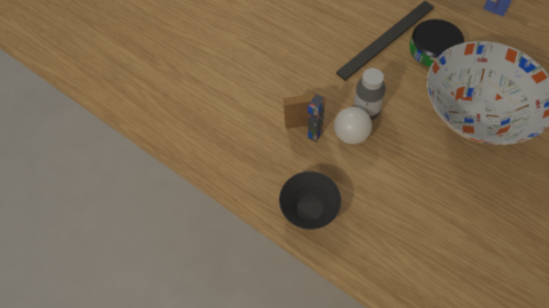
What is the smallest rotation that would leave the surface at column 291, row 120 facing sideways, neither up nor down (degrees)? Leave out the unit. 0
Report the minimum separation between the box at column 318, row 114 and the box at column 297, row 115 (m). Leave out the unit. 0.004
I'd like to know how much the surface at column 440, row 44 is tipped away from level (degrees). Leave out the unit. 0
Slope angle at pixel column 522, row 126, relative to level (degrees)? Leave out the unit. 57
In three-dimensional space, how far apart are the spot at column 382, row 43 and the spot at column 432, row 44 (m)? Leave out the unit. 0.085
